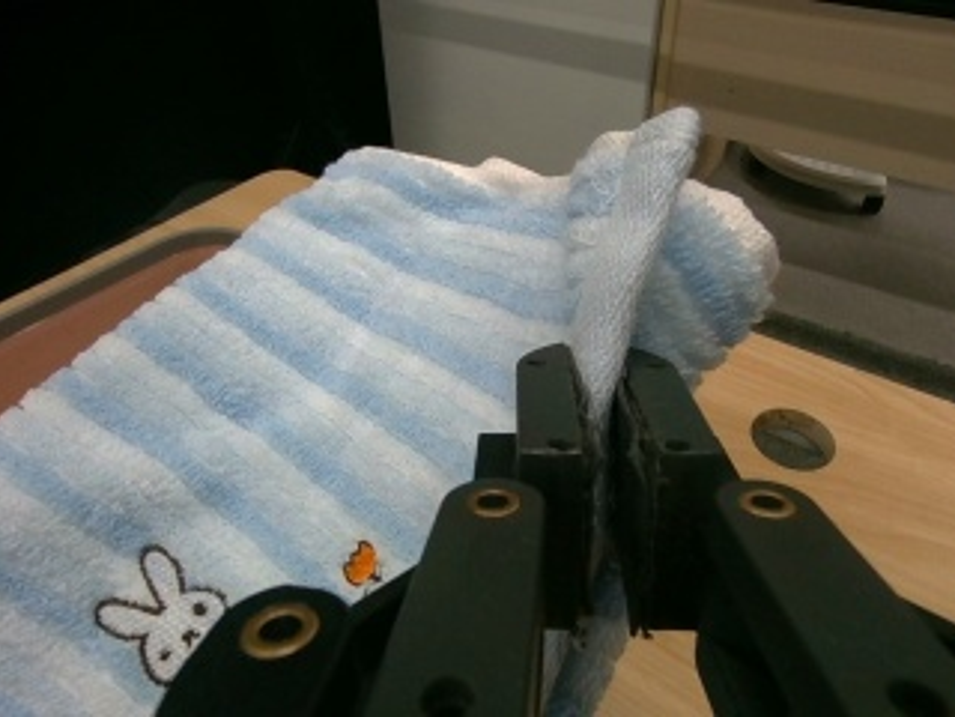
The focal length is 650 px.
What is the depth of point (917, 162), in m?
1.192
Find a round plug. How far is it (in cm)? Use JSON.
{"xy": [795, 440], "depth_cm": 38.9}
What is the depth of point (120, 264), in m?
0.374
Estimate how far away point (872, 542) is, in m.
0.337
